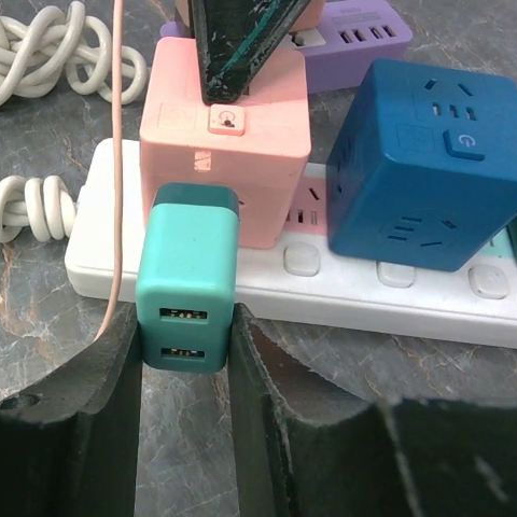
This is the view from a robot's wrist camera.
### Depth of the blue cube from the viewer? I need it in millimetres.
156 mm

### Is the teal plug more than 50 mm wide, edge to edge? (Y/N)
N

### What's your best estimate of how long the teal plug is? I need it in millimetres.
55 mm

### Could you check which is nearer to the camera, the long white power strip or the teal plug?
the teal plug

